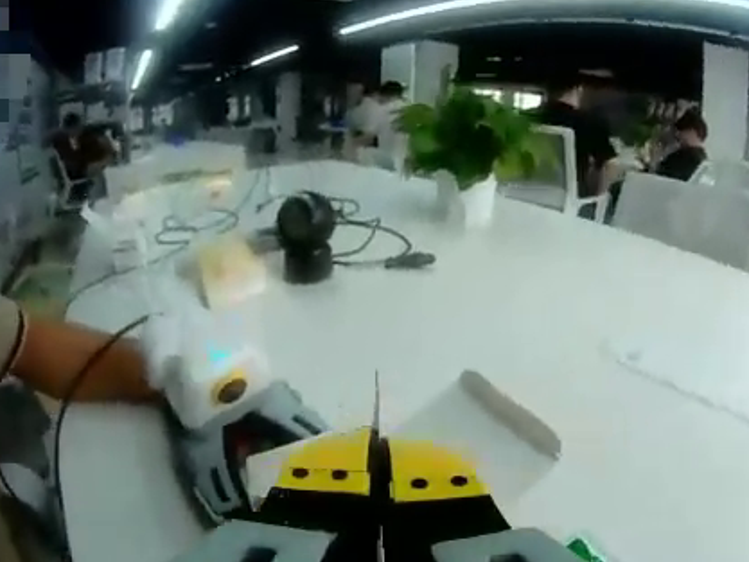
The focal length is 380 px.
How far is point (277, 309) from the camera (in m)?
0.52
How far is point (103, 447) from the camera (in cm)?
24.4
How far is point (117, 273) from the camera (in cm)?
58.9
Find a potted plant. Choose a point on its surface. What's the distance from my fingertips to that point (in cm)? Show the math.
Where the fingertips would meet: pixel (425, 405), depth ≈ 12.8 cm
Potted plant: pixel (469, 140), depth ≈ 76.0 cm
Ahead = object depth - fingertip depth = 76.0 - 12.8 = 63.2 cm
Right of the fingertips ≈ 14.7 cm
Down from the fingertips ≈ -28.3 cm
Straight-line distance = √(ahead² + right² + down²) = √(63.2² + 14.7² + (-28.3)²) = 70.8 cm
